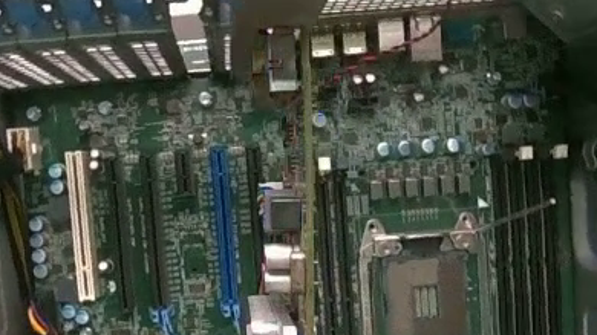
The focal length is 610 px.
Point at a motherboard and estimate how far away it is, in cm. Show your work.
Pixel: (169, 188)
Endpoints: (33, 264), (568, 243)
Size in the image = √((568 − 33)² + (264 − 243)²) = 535 px
True size ≈ 31.8 cm
Depth = focal length × true size / size in the image = 610 × 31.8 / 535 = 36.3 cm
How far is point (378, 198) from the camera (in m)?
0.352
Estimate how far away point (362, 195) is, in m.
0.356
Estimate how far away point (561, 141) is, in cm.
35.5
